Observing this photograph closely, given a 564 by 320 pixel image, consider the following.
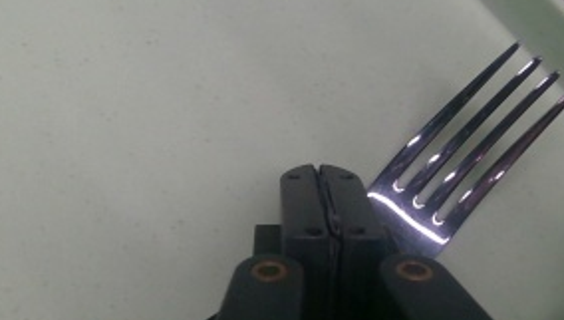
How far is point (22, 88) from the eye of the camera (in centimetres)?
12.1

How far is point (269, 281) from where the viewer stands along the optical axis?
67mm

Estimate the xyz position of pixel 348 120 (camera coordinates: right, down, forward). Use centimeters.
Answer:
(1.8, -1.1, 11.9)

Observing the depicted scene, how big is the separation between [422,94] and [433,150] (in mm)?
16

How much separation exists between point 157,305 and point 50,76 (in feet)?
0.230

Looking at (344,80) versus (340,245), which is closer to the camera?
(340,245)

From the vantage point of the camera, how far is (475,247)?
0.114m

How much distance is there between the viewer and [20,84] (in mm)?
121

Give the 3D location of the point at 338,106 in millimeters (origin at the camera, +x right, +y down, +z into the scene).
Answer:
(16, -15, 120)

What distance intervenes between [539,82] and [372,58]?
1.83 inches

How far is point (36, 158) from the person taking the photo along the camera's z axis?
0.117 metres

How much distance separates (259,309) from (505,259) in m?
0.082

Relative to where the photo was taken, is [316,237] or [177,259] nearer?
[316,237]

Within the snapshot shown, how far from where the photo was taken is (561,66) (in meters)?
0.118

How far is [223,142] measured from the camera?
0.389ft

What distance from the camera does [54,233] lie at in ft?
0.374

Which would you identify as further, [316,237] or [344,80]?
[344,80]

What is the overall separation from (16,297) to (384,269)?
9.7 cm

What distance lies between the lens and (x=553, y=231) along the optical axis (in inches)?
4.49

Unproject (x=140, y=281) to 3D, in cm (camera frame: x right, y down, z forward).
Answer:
(-3.7, 3.2, 11.2)
